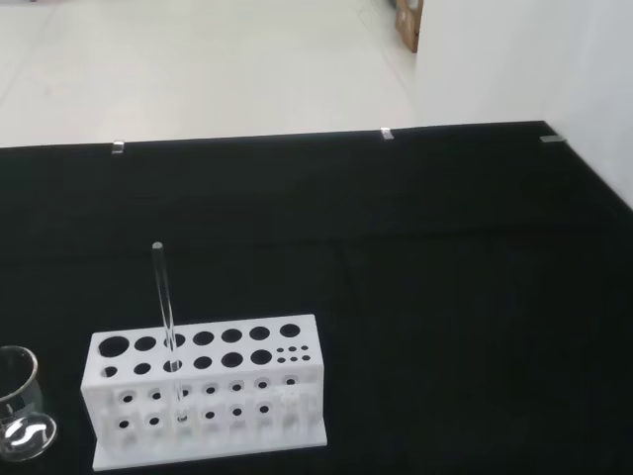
can see the rod ... yes
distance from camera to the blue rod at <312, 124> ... not in the image
lens-to-point at <292, 329> distance ... 63.7 cm
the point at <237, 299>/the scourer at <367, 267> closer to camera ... no scourer in view
the point at <398, 38> depth ... 334.8 cm
